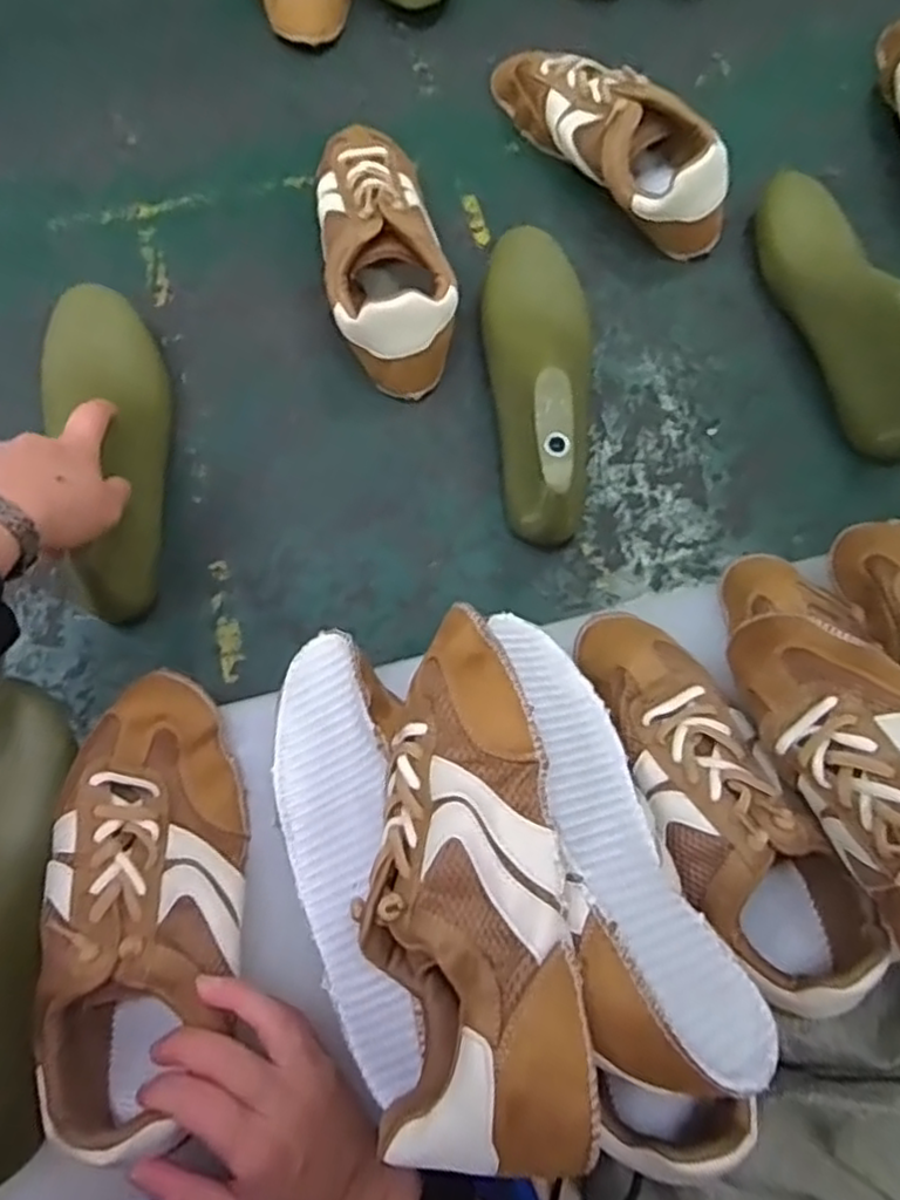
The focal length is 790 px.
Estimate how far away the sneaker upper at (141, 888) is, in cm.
41.3
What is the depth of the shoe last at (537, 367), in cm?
55.7
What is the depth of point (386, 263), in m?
0.556
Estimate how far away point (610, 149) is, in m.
0.597
